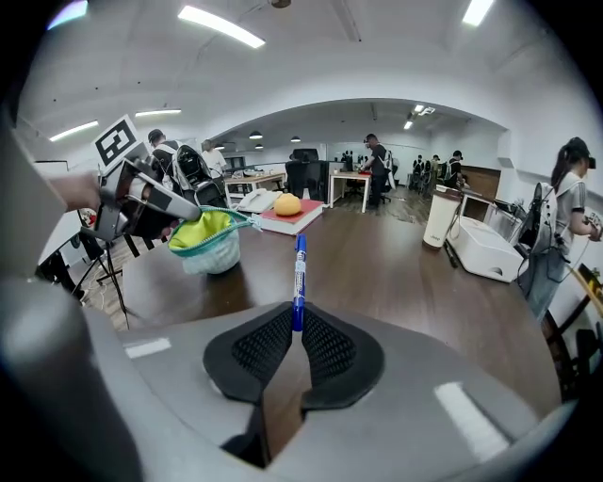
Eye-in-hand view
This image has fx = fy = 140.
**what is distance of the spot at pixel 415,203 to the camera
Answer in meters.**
3.422 m

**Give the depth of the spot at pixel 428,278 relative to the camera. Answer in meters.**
0.259 m

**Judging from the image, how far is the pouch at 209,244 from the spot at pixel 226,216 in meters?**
0.052 m

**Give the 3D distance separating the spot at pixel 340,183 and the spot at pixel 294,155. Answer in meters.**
2.079 m

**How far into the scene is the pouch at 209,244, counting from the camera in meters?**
0.188 m

